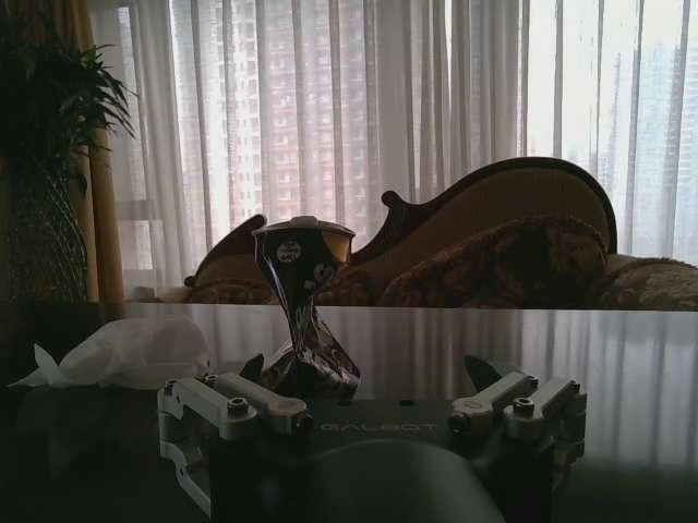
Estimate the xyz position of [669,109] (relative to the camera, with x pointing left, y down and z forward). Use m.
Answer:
(-1.506, -0.718, 1.964)

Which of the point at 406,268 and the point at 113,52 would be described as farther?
the point at 113,52

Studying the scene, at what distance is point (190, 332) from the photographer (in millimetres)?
304

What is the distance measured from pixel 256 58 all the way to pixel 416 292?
64.73 inches

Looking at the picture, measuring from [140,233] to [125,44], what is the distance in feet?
3.56

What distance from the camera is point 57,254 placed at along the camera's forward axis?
202.8 cm

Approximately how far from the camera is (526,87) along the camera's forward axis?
207.6 cm

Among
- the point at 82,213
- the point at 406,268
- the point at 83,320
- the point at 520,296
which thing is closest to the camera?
the point at 83,320

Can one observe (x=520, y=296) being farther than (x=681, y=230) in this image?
No

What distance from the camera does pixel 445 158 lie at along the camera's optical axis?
217.0cm

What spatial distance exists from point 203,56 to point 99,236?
1187 millimetres

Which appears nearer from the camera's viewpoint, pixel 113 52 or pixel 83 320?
pixel 83 320

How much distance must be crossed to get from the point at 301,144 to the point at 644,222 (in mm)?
1744

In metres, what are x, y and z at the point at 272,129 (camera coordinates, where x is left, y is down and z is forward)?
(0.389, -0.729, 2.301)

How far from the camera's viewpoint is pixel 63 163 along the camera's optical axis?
1.84 m

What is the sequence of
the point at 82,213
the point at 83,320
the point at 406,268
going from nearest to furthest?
the point at 83,320, the point at 406,268, the point at 82,213

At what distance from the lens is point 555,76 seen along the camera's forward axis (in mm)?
2046

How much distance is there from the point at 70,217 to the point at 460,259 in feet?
5.63

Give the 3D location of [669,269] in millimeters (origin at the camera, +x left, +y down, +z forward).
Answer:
(-850, 15, 1108)

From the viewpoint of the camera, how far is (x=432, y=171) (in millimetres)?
2197

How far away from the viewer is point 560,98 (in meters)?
2.05

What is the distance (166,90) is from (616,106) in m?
2.34

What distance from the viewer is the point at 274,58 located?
225.5cm
